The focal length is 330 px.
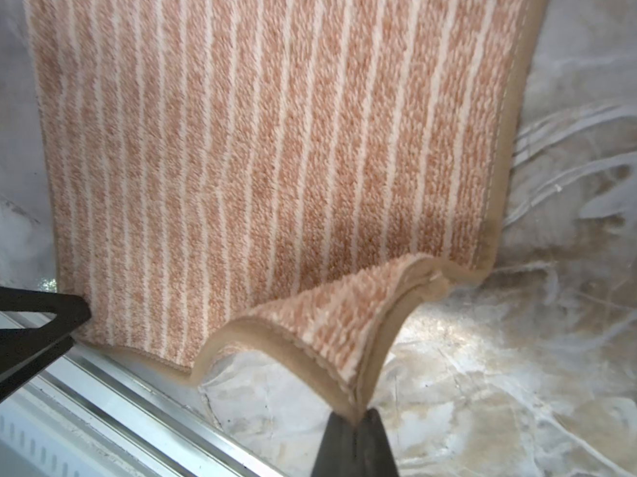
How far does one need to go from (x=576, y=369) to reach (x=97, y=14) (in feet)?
0.853

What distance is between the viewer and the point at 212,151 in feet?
0.522

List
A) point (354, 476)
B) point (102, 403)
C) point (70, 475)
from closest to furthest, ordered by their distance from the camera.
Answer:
point (354, 476), point (102, 403), point (70, 475)

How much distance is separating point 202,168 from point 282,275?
6.1 centimetres

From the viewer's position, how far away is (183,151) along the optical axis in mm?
166

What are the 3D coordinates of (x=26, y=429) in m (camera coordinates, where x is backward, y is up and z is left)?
(-0.271, -0.134, 0.217)

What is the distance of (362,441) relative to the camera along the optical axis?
7.8 centimetres

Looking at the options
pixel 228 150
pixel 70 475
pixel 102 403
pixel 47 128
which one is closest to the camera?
pixel 228 150

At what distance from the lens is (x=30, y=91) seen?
0.202m

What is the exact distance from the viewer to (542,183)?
0.113 meters

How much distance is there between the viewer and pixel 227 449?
7.85 inches

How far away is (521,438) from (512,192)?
101 mm

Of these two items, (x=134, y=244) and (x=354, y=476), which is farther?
(x=134, y=244)

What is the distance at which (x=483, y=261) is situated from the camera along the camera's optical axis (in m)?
0.125

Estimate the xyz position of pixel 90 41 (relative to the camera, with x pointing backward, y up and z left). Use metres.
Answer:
(-0.175, 0.090, 0.110)

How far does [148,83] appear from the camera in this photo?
16.6 centimetres

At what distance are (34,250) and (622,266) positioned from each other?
0.315 metres

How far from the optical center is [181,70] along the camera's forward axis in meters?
0.157

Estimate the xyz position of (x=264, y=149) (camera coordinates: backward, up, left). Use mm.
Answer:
(-147, 36, 23)

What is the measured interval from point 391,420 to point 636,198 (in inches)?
5.26

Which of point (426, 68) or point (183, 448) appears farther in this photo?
point (183, 448)

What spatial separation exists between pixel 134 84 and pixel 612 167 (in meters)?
0.207

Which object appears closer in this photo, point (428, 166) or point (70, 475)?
point (428, 166)
